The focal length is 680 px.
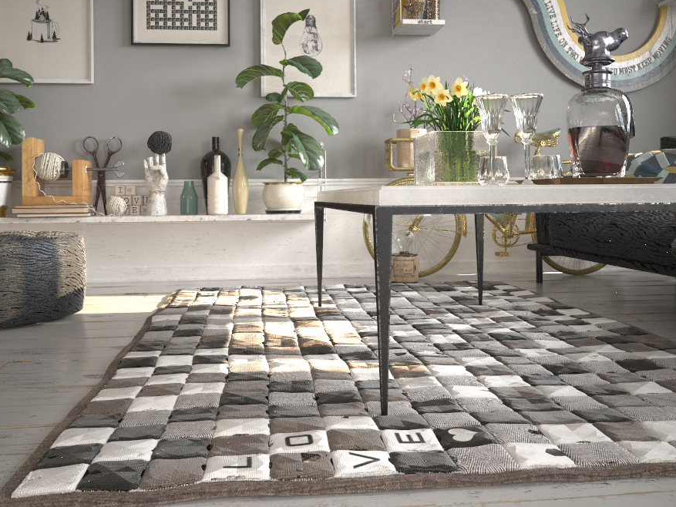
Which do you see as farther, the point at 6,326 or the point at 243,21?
the point at 243,21

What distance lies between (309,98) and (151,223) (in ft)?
3.92

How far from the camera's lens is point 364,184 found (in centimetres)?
415

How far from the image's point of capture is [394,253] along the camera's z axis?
3.75 metres

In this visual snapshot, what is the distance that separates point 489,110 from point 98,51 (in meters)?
2.99

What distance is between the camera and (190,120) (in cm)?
400

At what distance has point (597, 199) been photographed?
1.50m

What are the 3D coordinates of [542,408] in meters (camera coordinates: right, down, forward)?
(0.45, 0.34, 1.55)

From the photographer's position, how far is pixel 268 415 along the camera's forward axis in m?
1.49

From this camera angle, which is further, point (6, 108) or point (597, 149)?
point (6, 108)

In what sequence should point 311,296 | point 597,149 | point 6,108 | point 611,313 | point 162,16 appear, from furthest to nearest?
point 162,16 > point 6,108 > point 311,296 > point 611,313 > point 597,149

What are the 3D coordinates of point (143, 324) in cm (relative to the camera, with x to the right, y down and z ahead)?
(-75, 27, 267)

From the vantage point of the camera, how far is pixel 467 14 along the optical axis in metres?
4.15

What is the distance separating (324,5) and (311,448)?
3.31 metres

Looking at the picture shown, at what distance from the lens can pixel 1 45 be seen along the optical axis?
3817 mm

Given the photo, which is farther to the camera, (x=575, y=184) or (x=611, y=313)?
(x=611, y=313)

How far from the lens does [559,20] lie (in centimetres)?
419

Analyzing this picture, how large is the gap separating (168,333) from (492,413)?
4.19ft

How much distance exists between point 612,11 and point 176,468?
13.6 feet

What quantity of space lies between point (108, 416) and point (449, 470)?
74 cm

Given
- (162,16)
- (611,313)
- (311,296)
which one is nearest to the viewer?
(611,313)

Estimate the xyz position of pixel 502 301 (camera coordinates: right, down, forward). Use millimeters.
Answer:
(716, 207, 3018)

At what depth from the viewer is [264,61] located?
13.1 feet
